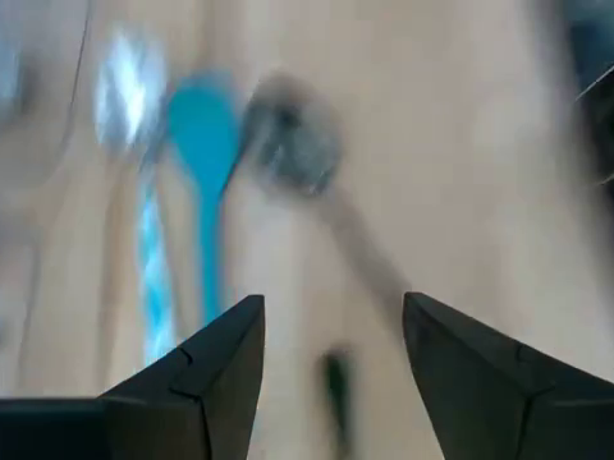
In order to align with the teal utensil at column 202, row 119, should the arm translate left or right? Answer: left
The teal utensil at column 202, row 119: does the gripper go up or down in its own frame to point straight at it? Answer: up
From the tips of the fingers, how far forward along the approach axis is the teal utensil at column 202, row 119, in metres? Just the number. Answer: 0.123
